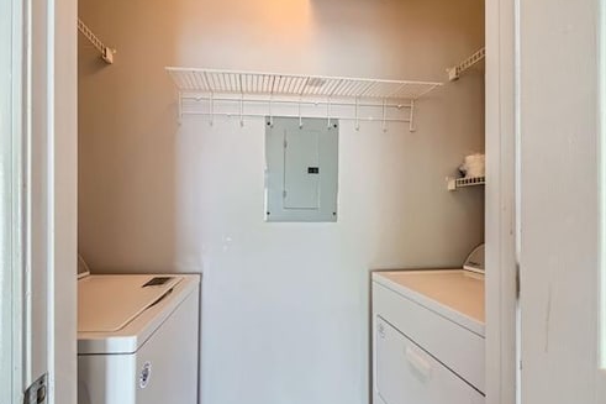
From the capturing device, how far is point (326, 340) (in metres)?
1.73

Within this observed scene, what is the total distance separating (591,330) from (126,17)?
2.00 meters

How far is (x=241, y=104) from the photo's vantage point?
1689 millimetres

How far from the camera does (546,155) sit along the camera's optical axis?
52 cm

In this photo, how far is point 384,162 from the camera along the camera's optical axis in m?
1.84

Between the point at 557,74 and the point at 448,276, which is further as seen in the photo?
the point at 448,276

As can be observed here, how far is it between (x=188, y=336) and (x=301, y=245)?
0.70m

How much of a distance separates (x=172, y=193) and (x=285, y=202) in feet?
1.86

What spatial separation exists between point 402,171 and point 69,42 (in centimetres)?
159

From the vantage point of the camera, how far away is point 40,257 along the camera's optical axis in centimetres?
47

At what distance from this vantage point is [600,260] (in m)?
0.43

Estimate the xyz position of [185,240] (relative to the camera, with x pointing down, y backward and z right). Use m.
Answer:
(0.19, -1.64, -0.59)

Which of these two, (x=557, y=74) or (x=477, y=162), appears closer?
(x=557, y=74)

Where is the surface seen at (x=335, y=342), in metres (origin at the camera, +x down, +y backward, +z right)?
(0.73, -1.74, 0.16)

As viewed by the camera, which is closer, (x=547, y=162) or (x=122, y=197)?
(x=547, y=162)

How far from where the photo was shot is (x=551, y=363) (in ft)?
1.61

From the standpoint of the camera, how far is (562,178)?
488 millimetres

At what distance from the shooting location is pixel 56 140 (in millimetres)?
514

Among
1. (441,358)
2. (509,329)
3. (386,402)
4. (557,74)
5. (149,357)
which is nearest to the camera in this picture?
(557,74)

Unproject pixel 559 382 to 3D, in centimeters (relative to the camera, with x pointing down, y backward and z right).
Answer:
(25, -47, 35)

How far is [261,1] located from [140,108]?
803 mm

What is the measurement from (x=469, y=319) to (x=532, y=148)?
1.97 ft

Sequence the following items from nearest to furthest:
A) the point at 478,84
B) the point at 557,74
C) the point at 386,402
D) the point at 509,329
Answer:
the point at 557,74
the point at 509,329
the point at 386,402
the point at 478,84
